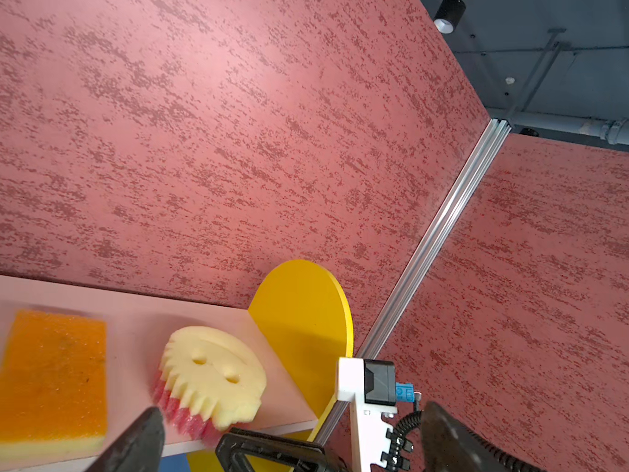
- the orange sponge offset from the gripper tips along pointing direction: 95 millimeters
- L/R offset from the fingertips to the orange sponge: left by 173 millimeters
